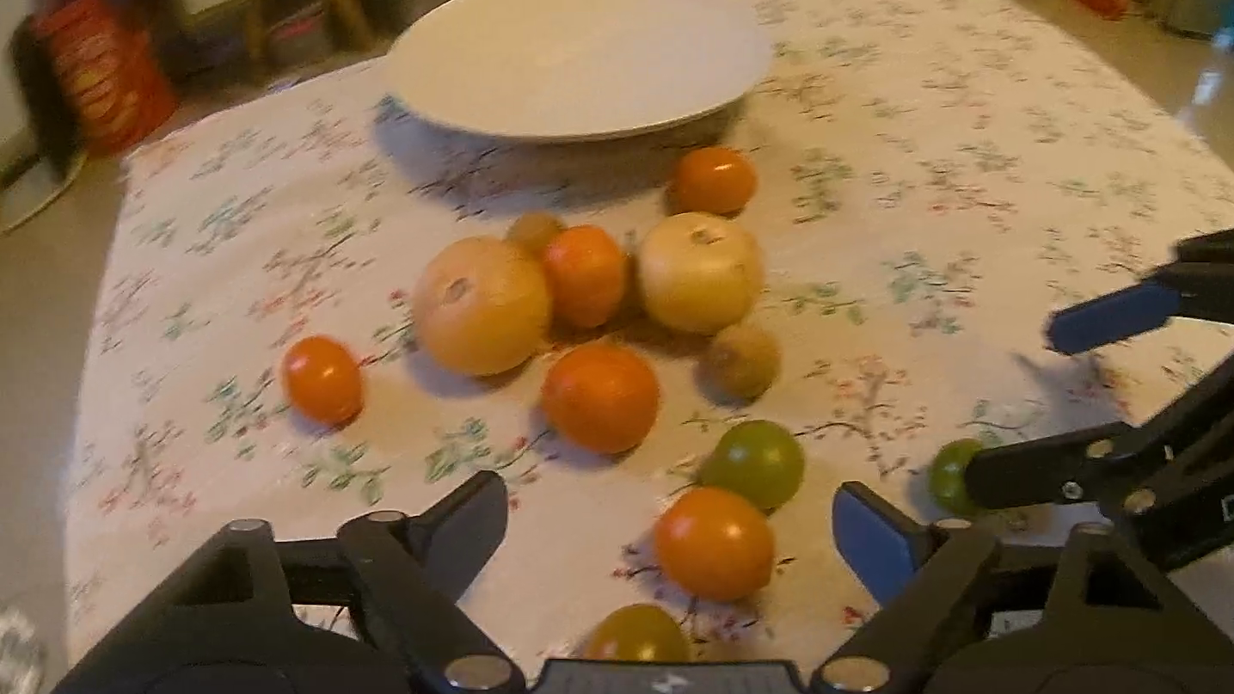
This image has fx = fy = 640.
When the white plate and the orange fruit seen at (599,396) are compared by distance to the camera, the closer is the orange fruit.
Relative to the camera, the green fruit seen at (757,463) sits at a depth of 195 millimeters.
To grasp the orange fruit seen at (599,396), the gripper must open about 38 millimeters.
